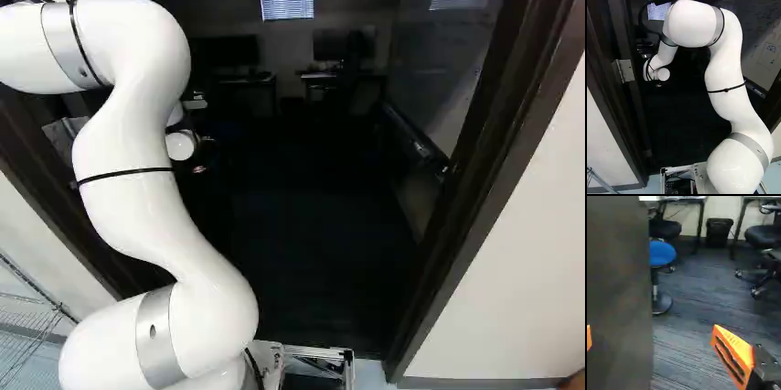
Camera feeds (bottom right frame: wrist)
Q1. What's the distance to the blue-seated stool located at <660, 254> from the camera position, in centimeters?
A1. 117.6 centimeters.

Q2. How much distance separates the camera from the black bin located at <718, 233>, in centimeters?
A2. 266.3 centimeters.

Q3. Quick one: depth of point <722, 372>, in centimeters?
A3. 110.1 centimeters.

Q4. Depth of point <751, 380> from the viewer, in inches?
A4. 5.0 inches.

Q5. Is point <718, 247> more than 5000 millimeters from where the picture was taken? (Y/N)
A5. N.

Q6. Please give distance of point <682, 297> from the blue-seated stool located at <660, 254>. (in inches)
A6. 24.2 inches.

